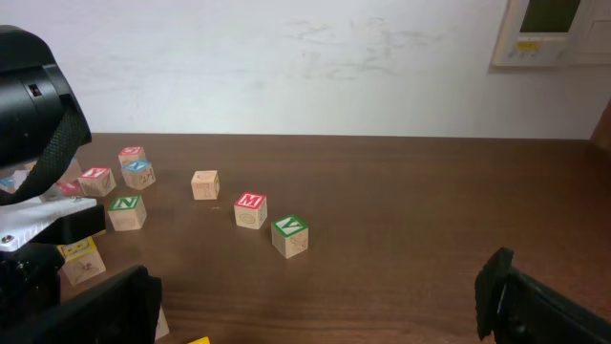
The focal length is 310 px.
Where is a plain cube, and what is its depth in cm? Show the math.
Location: (204, 181)
Endpoints: (191, 184), (219, 184)
Span in pixels = 219 − 191 = 28 px
True span ≈ 3.6 cm
Depth = focal length × true span / span in pixels = 310 × 3.6 / 28 = 39.9 cm
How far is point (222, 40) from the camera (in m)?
0.54
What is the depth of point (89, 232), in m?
0.25
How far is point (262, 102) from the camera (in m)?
0.59
